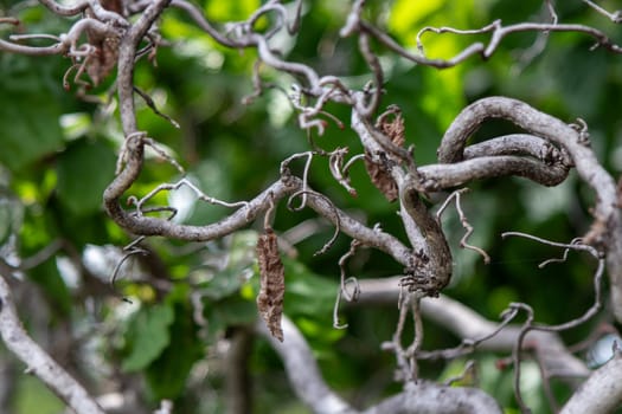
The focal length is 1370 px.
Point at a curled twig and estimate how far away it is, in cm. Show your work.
Position in the image: (463, 224)
Edges: (449, 195), (485, 263)
Size in pixels = sqrt((485 - 449)^2 + (263 - 195)^2) = 77 px
Actual size: about 4.2 cm
Distance = focal length * actual size / size in pixels = 1370 * 4.2 / 77 = 74.7 cm
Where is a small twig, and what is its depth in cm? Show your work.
Position in the image: (179, 186)
Edges: (128, 199), (247, 202)
Size in pixels = sqrt((247 - 128)^2 + (202 - 199)^2) = 119 px
Actual size: about 6.6 cm
Distance = focal length * actual size / size in pixels = 1370 * 6.6 / 119 = 76.0 cm
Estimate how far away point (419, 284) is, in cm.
75.9
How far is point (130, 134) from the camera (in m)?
0.743
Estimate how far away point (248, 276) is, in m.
1.114
